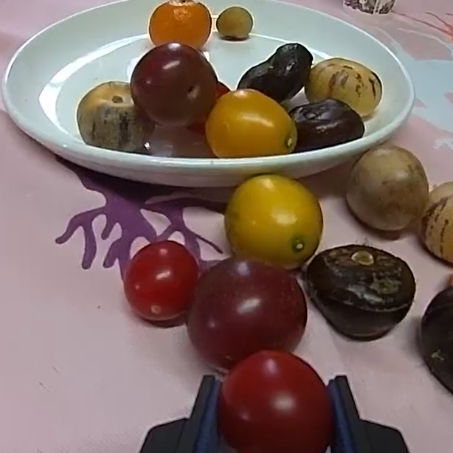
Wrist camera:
which one is more distant the small red tomato at (x=274, y=401) or the white plate

The white plate.

Quick one: is the brown fruit at (x=389, y=181) under 1.6 centimetres wide? (Y/N)

N.

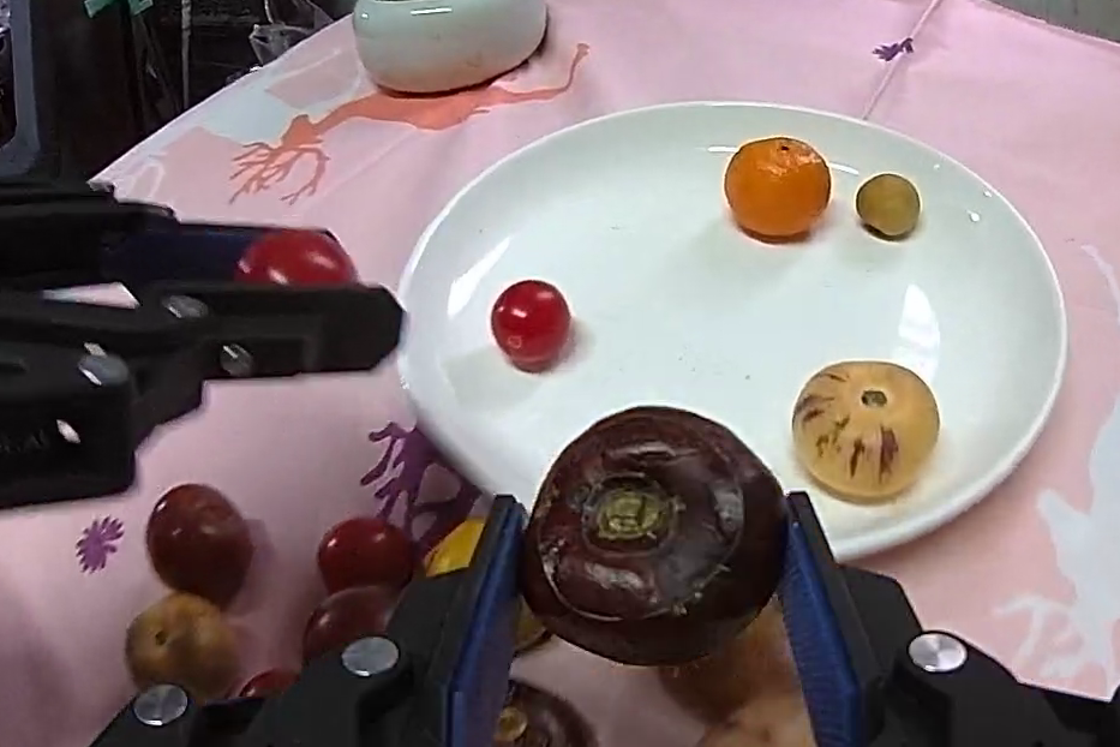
which one is more distant the dark wrinkled fruit at (x=656, y=538) or the small tan round fruit at (x=862, y=418)

The small tan round fruit.

Quick one: is the small tan round fruit at (x=862, y=418) under 6.9 centimetres wide? (Y/N)

Y.

